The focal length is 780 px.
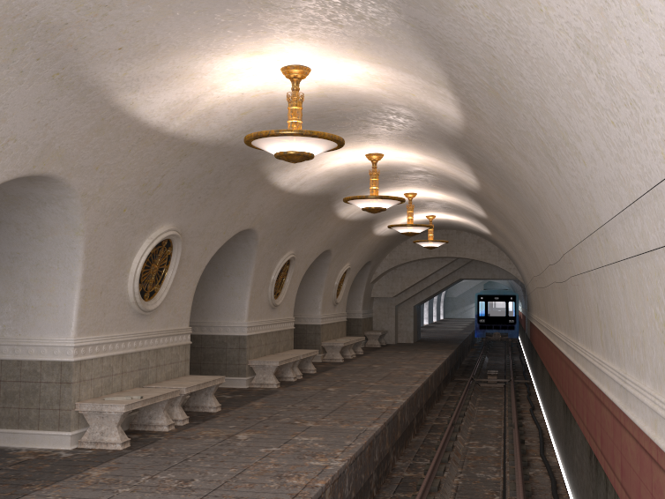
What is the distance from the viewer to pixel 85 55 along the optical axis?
21.0ft

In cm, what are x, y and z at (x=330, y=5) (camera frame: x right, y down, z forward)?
(-2, -184, 588)

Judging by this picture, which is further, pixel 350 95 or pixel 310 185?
pixel 310 185

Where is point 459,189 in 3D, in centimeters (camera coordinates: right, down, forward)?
(243, -113, 1479)

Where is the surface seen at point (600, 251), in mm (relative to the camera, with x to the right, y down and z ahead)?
(1878, 16, 5422)

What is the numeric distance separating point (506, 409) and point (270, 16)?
1491 centimetres

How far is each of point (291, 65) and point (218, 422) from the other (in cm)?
525

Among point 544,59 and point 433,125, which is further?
point 433,125

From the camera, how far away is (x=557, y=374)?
1226 centimetres

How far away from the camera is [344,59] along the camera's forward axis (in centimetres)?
736

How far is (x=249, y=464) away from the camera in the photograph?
8.11 m

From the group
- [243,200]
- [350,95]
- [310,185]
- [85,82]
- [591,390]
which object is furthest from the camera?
[310,185]

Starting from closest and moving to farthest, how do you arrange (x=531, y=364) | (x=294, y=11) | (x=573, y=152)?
(x=573, y=152) < (x=294, y=11) < (x=531, y=364)

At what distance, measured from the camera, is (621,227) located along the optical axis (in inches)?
169

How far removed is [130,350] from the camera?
10236mm

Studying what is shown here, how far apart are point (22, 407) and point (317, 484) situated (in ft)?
12.6

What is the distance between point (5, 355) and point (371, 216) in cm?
1151

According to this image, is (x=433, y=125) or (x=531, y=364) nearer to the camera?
(x=433, y=125)

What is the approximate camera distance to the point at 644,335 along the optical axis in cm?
435

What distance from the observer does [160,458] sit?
27.4 feet

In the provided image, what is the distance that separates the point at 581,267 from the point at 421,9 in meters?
3.05

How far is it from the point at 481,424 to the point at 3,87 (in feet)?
45.8

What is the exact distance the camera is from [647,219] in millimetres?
3535
